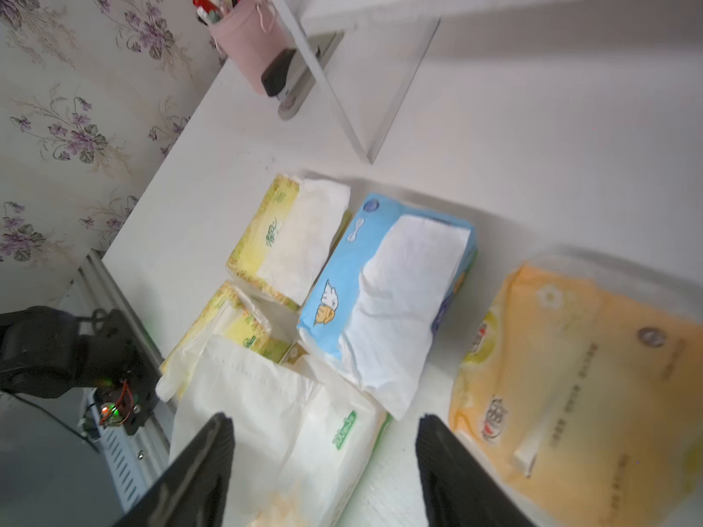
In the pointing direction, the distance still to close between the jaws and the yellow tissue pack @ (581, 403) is 0.060 m.
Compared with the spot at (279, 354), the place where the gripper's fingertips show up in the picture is lower.
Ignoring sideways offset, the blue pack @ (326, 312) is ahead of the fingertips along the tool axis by 0.148 m.
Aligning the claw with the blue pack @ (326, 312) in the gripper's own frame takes 0.005 m to the right and 0.062 m down.
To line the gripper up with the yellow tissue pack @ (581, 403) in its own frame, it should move 0.153 m to the right and 0.060 m down.
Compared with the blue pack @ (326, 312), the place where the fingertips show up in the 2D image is lower.
